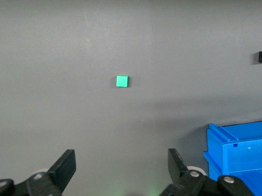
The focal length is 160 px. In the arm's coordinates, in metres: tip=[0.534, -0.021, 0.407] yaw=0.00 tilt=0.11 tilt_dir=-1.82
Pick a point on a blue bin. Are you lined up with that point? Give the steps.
Blue bin: at (233, 143)
Going straight down, the gripper lands at: (132, 94)
Offset right in the image ≈ 0.286 m
Offset up in the image ≈ -0.122 m
Image right, in the arm's axes = (cos(yaw), sin(yaw)) = (cos(0.00), sin(0.00)) = (1.000, 0.000)
Image up, in the arm's axes = (-sin(yaw), cos(yaw)) = (0.000, 1.000)
Move = offset right × image right + offset up × image up = 0.286 × (1.000, 0.000) + (-0.122) × (0.000, 1.000) = (0.286, -0.122) m
Goal = tip + move = (0.534, -0.021) + (0.286, -0.122) = (0.820, -0.143) m
Length of the move = √(0.286² + (-0.122)²) = 0.311 m
Lined up (within 0.02 m)? 0.311 ≥ 0.02, so no
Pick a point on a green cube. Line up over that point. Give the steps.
Green cube: at (122, 81)
Going straight down, the gripper lands at: (132, 94)
Offset right in the image ≈ -0.031 m
Offset up in the image ≈ 0.048 m
Image right, in the arm's axes = (cos(yaw), sin(yaw)) = (cos(0.00), sin(0.00)) = (1.000, 0.000)
Image up, in the arm's axes = (-sin(yaw), cos(yaw)) = (0.000, 1.000)
Move = offset right × image right + offset up × image up = -0.031 × (1.000, 0.000) + 0.048 × (0.000, 1.000) = (-0.031, 0.048) m
Goal = tip + move = (0.534, -0.021) + (-0.031, 0.048) = (0.503, 0.027) m
Length of the move = √((-0.031)² + 0.048²) = 0.057 m
Lined up to begin with (within 0.02 m)? 0.057 ≥ 0.02, so no
